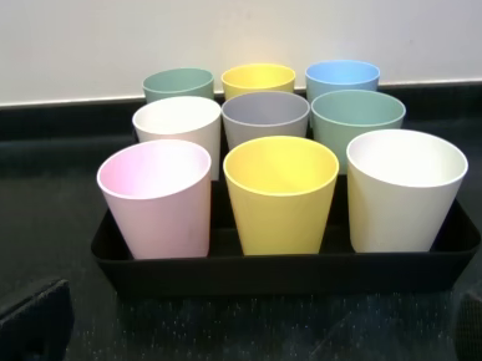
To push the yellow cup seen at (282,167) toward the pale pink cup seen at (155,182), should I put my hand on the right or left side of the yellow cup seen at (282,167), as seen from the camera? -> Right.
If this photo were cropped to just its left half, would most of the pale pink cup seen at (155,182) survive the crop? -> Yes.
